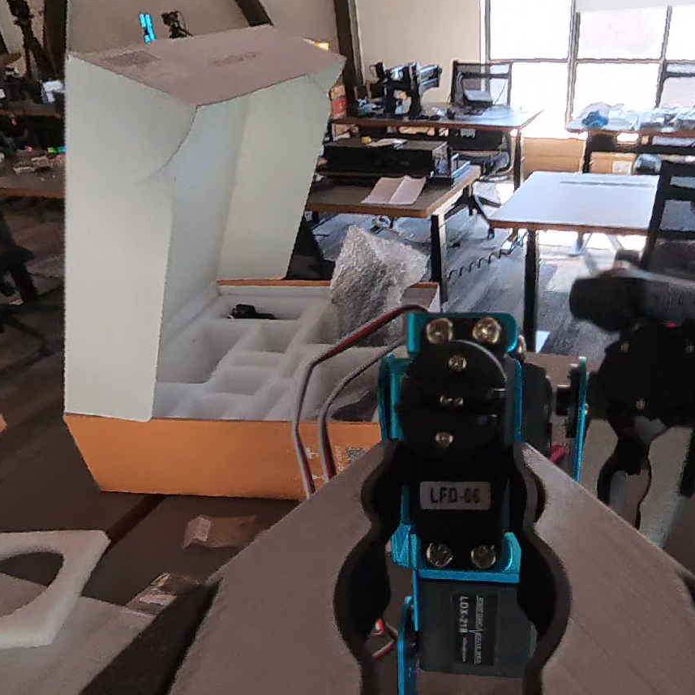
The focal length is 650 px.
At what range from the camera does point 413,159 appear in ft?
10.413

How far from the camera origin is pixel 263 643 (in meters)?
0.080

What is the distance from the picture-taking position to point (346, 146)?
3.271 m

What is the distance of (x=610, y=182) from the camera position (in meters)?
2.914

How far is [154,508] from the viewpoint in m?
0.625

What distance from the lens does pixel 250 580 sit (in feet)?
0.302

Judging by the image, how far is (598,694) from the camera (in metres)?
0.065

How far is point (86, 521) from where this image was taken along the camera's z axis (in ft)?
2.034

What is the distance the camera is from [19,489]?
2.241ft
